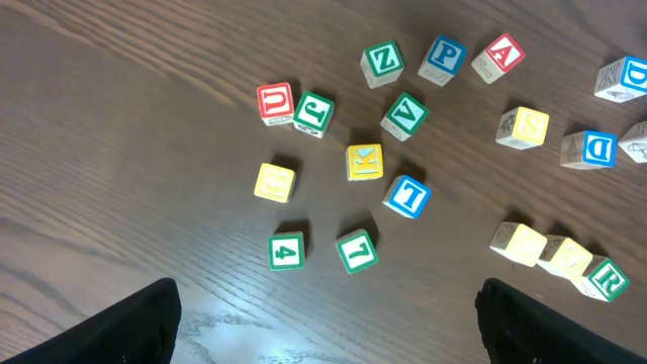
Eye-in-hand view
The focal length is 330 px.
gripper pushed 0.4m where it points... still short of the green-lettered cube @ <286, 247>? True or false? False
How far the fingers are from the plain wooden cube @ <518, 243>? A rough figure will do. 0.27m
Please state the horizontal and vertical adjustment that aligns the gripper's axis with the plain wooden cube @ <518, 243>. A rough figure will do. 0.17m to the right and 0.11m down
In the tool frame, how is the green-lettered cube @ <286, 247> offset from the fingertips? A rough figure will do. 0.03m to the left, 0.11m down and 0.17m forward
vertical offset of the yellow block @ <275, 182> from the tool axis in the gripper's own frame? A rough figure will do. 0.06m down
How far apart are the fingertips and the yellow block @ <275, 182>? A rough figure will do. 0.21m
